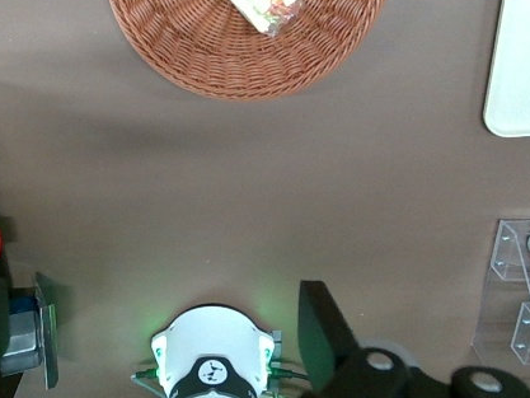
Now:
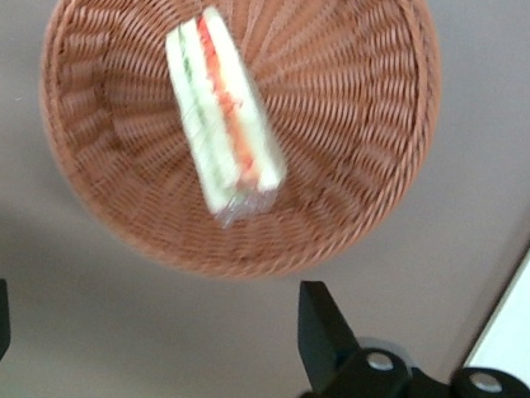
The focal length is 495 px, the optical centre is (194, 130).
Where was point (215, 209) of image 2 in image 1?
[262, 30]
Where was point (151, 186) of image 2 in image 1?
[212, 53]
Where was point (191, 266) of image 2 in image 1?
[261, 94]
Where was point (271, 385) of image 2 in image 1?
[350, 171]
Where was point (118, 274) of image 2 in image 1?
[212, 131]
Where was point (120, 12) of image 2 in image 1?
out of view
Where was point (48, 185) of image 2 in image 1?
[139, 85]
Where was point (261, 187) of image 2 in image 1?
[287, 3]
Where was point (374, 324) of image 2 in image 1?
[408, 95]
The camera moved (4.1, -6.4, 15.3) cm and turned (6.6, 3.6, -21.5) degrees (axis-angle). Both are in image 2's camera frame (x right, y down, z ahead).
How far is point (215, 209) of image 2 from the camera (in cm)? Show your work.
In image 1: (262, 30)
Lens distortion: small
With the camera's turn undone = (262, 30) rotated by (-6.6, -3.6, 21.5) degrees = (251, 113)
Parallax in y = 113 − 209 = -96 px
Pixels from centre = 113 − 130 = -17 px
Depth = (focal length × move down − pixels from centre × move ahead) ÷ parallax = (495 × (-6.4) − (-17) × 15.3) ÷ (-96) = (-3168 − (-260.1)) ÷ (-96) = -2907.9 ÷ (-96) = 30.3 cm
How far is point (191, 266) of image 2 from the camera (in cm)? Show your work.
In image 1: (261, 94)
Lens distortion: small
With the camera's turn undone = (261, 94) rotated by (-6.6, -3.6, 21.5) degrees = (228, 171)
Parallax in y = 171 − 266 = -95 px
Pixels from centre = 171 − 130 = 41 px
Depth = (focal length × move down − pixels from centre × move ahead) ÷ parallax = (495 × (-6.4) − 41 × 15.3) ÷ (-95) = (-3168 − 627.3) ÷ (-95) = -3795.3 ÷ (-95) = 40.0 cm
